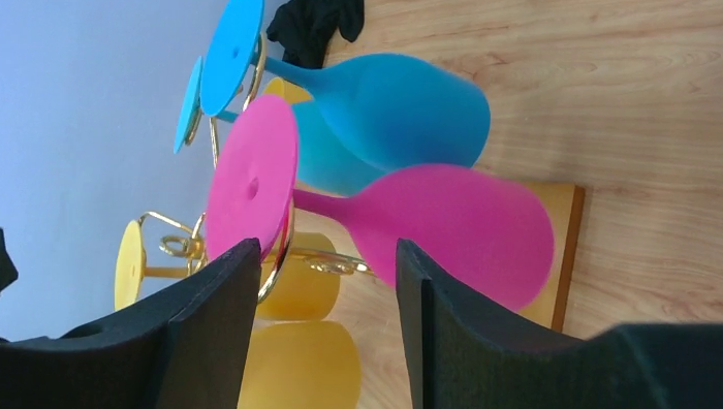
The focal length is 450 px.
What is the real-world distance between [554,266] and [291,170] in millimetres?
332

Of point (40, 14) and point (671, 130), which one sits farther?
point (40, 14)

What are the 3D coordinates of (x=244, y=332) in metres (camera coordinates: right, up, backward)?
(-0.031, -0.034, -0.119)

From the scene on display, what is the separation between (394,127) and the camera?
264 millimetres

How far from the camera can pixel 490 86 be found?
52.1 centimetres

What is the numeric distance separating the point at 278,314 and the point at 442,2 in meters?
0.481

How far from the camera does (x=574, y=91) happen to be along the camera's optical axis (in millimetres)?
437

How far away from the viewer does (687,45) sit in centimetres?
36.6

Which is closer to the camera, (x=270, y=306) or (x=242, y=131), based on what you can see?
(x=242, y=131)

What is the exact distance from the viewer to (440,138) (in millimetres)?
277

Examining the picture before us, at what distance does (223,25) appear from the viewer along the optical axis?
245 mm

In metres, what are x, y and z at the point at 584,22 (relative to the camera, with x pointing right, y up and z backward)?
(0.221, 0.182, -0.440)

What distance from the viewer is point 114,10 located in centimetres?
70.5

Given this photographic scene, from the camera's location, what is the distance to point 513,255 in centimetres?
22.8

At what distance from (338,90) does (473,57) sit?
13.58 inches

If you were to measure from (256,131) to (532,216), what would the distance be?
15.3cm

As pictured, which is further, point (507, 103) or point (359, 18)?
point (359, 18)

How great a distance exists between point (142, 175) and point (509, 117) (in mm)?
634

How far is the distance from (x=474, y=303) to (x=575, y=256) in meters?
0.363

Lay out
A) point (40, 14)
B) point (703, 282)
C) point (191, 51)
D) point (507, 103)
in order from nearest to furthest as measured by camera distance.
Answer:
point (703, 282) < point (507, 103) < point (40, 14) < point (191, 51)

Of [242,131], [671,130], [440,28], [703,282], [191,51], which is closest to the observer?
[242,131]

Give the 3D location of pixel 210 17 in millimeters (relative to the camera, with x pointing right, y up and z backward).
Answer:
(-278, 345, -791)

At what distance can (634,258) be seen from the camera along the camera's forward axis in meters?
0.373
